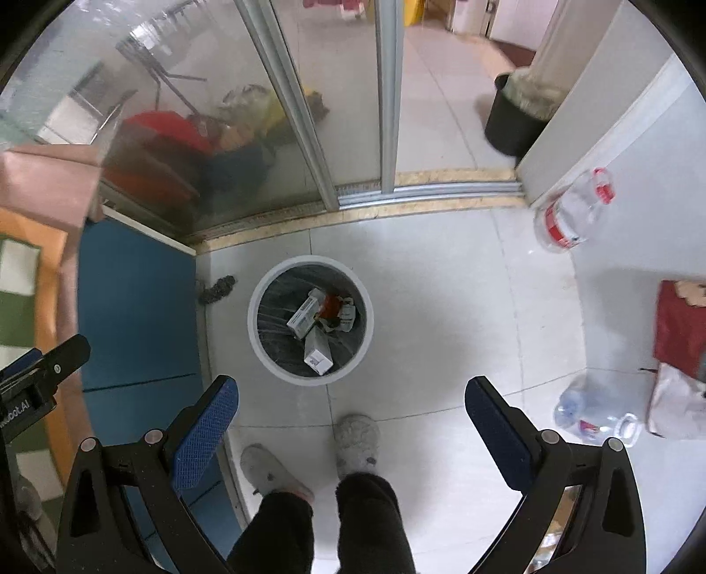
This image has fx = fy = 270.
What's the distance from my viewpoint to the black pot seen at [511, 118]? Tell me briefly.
Looks like 0.608 m.
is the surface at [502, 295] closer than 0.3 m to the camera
Nope
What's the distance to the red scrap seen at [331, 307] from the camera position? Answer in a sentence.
It's about 0.679 m away.
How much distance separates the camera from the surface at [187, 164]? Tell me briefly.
0.480 m from the camera.
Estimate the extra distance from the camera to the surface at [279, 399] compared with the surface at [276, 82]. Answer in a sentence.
The gap is 0.443 m.
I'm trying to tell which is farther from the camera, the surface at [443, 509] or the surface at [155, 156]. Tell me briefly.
The surface at [443, 509], by depth.
